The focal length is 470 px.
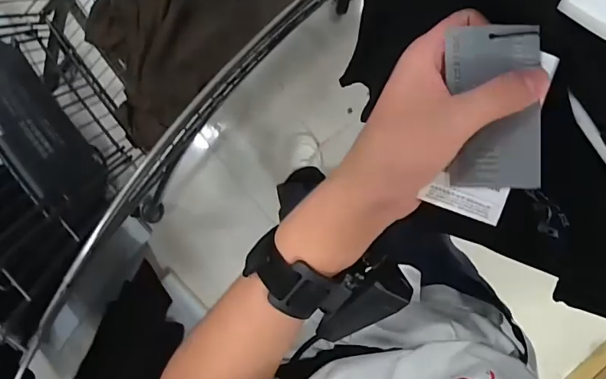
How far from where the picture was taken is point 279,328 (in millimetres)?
305

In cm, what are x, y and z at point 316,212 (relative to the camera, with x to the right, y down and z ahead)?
(0.7, 1.2, 25.5)

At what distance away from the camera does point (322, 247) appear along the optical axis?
0.859 feet

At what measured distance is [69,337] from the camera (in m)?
1.255

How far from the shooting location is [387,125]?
0.236m

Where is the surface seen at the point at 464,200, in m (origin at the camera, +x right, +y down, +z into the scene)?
(0.089, 0.006, 0.249)

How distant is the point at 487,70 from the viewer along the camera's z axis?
0.752 feet

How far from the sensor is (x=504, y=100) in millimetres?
218

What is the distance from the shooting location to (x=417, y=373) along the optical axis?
329 mm

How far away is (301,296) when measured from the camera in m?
0.271

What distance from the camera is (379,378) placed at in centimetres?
32.8
